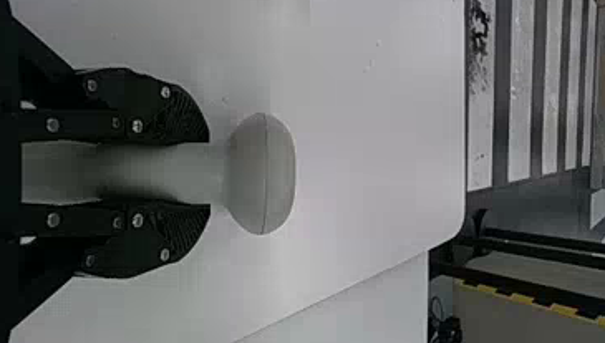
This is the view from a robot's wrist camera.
Q: What's the distance to the scanner located at column 262, row 173 from the camera position? Use cm. Round it. Leave out the unit.
A: 18
Q: What's the distance to pixel column 365, row 68 from the camera position? Use cm. Round it. Leave out the unit.
A: 35
Q: What's the distance to pixel column 88, row 332 from the camera position? Use cm. Round it. Leave out the unit.
A: 21
Q: What's the distance to pixel column 468, row 181 from the camera position? Use cm. Round it. Leave out the unit.
A: 224
Q: What's the distance to pixel column 430, row 314 from the camera position? Use cm. Round it. Leave out the unit.
A: 197
Q: What's the distance to pixel column 469, row 307 from the camera position? Use cm. Round it. Leave out the unit.
A: 211
